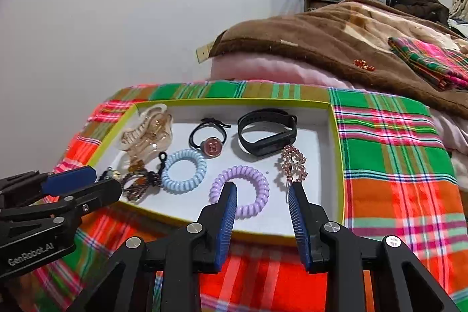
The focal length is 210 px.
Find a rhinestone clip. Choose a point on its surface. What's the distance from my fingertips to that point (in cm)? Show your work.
Where the fingertips would meet: at (263, 193), depth ≈ 12.9 cm
Rhinestone clip: at (295, 161), depth ≈ 20.7 cm
Ahead = object depth − fingertip depth = 20.7 − 12.9 = 7.8 cm
Right of the fingertips ≈ 3.3 cm
Down from the fingertips ≈ -1.1 cm
Total distance = √(ahead² + right² + down²) = √(7.8² + 3.3² + (-1.1)²) = 8.5 cm
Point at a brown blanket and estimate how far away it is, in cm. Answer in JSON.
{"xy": [330, 35], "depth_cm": 47.3}
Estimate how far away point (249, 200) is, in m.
0.179
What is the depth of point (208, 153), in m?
0.217
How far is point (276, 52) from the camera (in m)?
0.417
